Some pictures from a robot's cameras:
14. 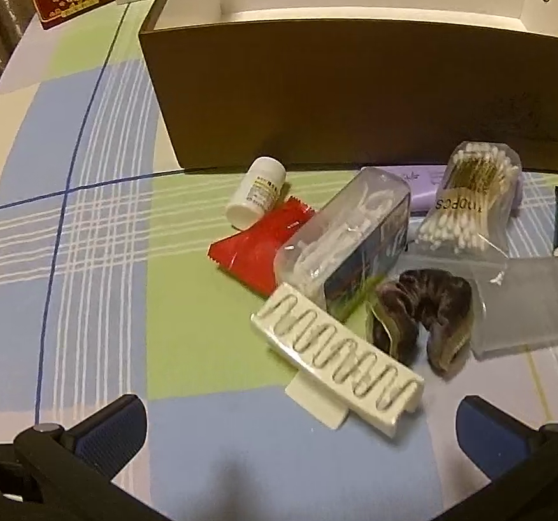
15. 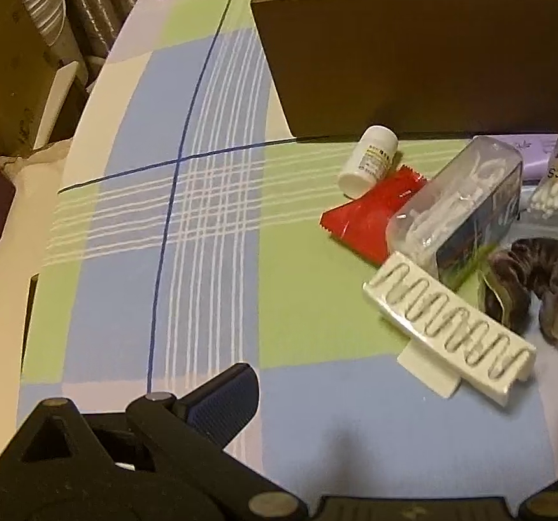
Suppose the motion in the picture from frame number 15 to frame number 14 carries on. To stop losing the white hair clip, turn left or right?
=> Left.
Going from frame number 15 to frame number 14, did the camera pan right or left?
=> Right.
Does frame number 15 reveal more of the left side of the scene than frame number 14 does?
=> Yes.
